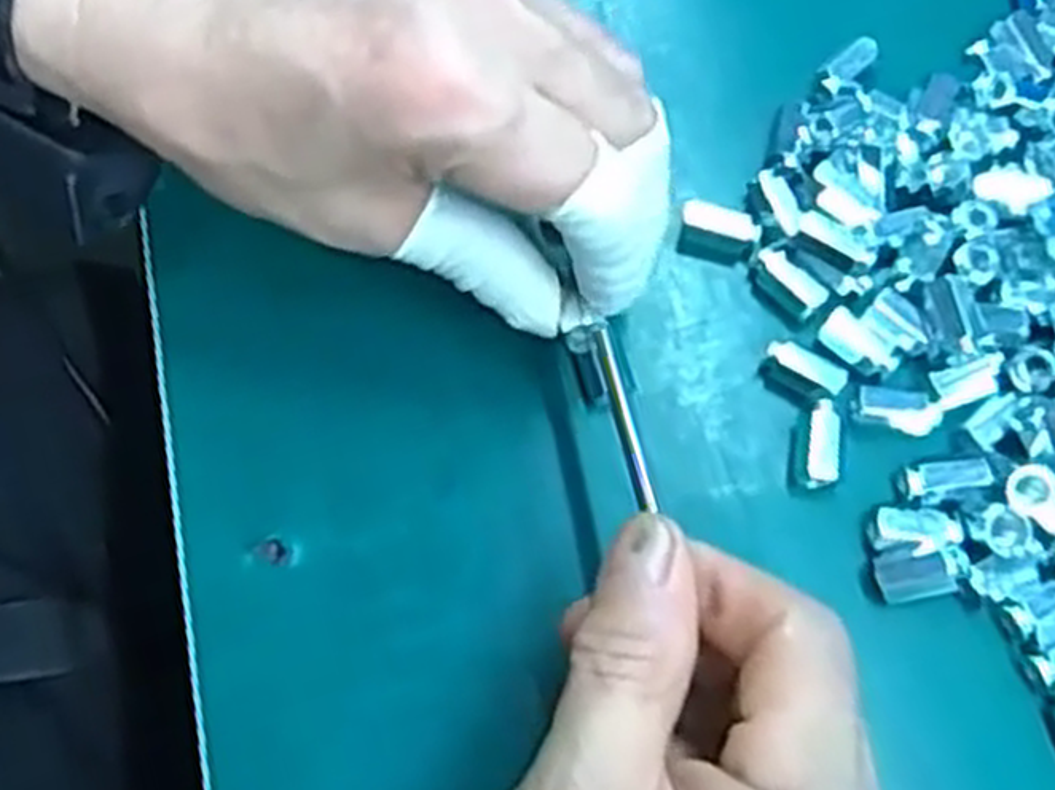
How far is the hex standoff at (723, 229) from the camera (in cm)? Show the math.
Edge pixels: (679, 223), (759, 245)
Real span: about 2.3 cm
Apparent span = sqrt((759 - 679)^2 + (245 - 223)^2) = 83 px
Focal length: about 1280 px
Depth = focal length * real span / apparent span = 1280 * 2.3 / 83 = 35.5 cm
